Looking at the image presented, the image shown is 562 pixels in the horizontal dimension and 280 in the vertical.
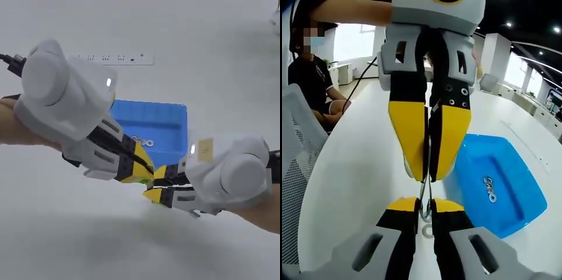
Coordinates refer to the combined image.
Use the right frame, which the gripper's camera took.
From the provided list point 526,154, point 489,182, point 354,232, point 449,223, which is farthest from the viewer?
point 526,154

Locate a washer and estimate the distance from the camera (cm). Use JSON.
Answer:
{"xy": [426, 232], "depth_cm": 11.8}

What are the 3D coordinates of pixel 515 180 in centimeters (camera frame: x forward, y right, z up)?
(16.7, 16.9, -7.3)

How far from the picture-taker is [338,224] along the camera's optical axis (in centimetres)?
10.1

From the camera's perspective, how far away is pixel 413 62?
71mm

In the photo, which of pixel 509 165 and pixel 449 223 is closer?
pixel 449 223

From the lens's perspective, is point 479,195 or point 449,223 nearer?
point 449,223

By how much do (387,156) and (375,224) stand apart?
11.8cm

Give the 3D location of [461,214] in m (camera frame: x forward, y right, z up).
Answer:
(0.072, 0.028, -0.053)

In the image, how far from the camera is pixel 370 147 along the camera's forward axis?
218 mm

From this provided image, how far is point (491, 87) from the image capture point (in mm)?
1917

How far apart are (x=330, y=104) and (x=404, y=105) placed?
2.775 ft

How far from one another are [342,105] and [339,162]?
24.67 inches

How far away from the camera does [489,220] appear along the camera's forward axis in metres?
0.095

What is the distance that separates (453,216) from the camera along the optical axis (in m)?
0.072

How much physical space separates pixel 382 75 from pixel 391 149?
167 millimetres

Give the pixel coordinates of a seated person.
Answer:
(314, 82)

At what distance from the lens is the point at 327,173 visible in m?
0.155

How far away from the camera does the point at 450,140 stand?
0.072 meters
